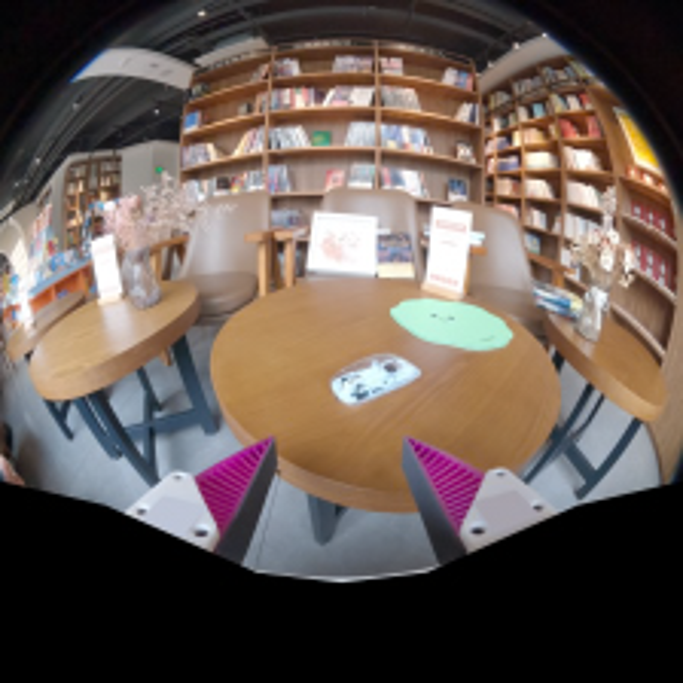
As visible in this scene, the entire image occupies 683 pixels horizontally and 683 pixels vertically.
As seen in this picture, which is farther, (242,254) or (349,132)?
(349,132)

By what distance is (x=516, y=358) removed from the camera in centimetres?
38.1

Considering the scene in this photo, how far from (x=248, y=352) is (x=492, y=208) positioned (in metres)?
1.402

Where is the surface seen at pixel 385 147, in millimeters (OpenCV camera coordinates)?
(334, -1466, 1619)

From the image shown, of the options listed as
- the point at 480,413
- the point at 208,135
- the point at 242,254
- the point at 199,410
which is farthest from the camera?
the point at 208,135

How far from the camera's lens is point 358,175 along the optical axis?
1778 mm

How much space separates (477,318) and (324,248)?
0.790 meters

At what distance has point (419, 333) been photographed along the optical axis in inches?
17.43

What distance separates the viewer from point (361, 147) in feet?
5.314

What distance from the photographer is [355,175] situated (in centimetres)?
178.0

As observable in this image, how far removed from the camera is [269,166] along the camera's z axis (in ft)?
5.769

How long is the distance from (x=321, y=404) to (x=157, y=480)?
2.139 feet

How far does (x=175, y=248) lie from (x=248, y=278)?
2.236 feet

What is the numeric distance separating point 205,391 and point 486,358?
3.603 ft

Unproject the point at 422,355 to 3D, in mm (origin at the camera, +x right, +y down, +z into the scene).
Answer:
(120, 22, 385)

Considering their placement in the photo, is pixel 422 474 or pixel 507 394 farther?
pixel 507 394

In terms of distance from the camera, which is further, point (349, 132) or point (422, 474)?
point (349, 132)

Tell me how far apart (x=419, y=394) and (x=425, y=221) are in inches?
88.20

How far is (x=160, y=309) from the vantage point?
51.5 centimetres

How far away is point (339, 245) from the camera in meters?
1.122

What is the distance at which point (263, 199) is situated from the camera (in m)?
1.157

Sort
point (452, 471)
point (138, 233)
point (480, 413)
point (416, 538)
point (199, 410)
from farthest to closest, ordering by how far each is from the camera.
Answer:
point (199, 410), point (416, 538), point (138, 233), point (480, 413), point (452, 471)

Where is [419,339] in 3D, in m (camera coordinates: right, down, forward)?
(0.127, -0.001, 0.426)
